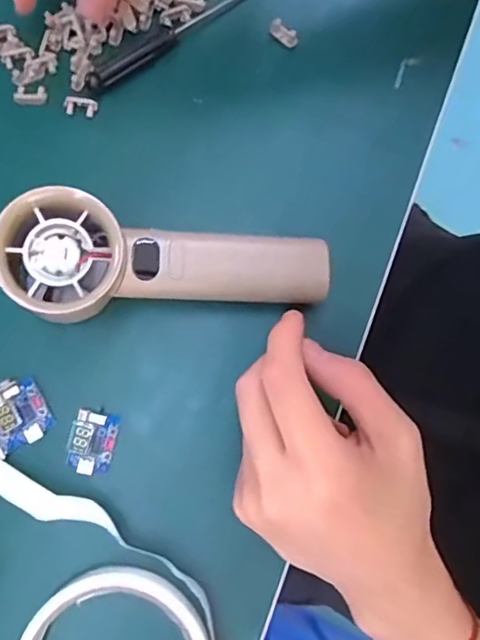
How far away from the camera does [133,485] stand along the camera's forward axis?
0.276m

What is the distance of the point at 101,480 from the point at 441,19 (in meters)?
0.368

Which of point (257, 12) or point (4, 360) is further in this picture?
point (257, 12)

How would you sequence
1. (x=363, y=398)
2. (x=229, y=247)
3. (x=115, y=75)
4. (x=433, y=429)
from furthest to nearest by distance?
1. (x=433, y=429)
2. (x=115, y=75)
3. (x=229, y=247)
4. (x=363, y=398)

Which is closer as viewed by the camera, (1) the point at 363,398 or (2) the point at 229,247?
(1) the point at 363,398

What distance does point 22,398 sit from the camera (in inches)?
10.74

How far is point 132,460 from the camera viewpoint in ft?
0.909

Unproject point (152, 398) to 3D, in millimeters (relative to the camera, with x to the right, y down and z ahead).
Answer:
(-47, 41, 283)

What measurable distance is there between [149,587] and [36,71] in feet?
0.939

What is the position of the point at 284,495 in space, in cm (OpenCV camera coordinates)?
(1.7, 7.0, 22.3)

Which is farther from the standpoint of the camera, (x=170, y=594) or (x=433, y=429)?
(x=433, y=429)

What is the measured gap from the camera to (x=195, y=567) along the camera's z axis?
275 millimetres

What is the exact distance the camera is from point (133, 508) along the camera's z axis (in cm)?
27.4

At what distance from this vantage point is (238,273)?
26.6 centimetres

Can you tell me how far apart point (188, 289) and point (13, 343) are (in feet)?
0.337

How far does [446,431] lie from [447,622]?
0.156 meters

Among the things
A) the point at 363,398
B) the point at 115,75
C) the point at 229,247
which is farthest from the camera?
the point at 115,75

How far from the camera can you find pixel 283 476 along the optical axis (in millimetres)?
223

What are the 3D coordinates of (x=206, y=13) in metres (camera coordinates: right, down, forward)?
(-0.021, -0.185, 0.312)

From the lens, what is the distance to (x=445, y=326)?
41.4cm

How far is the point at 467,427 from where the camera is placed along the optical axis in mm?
388

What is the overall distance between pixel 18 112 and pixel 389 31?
257 millimetres

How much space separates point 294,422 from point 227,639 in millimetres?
122
